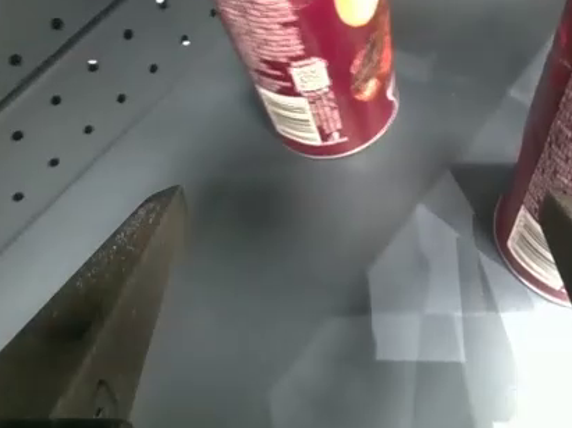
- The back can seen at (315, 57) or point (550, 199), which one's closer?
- Point (550, 199).
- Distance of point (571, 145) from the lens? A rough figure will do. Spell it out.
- Four inches.
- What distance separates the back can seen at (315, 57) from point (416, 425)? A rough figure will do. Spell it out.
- Five inches.
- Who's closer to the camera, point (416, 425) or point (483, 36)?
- Point (416, 425).
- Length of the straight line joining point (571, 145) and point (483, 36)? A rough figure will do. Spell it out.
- Six inches.
